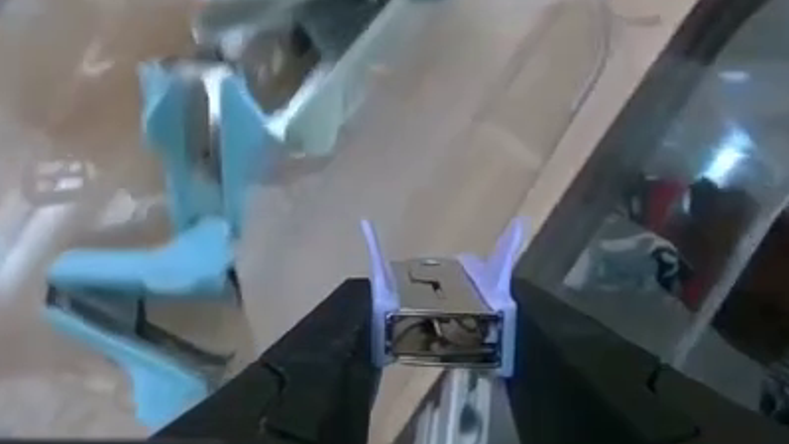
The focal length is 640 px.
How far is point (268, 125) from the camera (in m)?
0.168
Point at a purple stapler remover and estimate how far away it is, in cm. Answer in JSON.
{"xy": [445, 312], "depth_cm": 9.1}
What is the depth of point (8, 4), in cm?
17.1
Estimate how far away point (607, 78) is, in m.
0.234
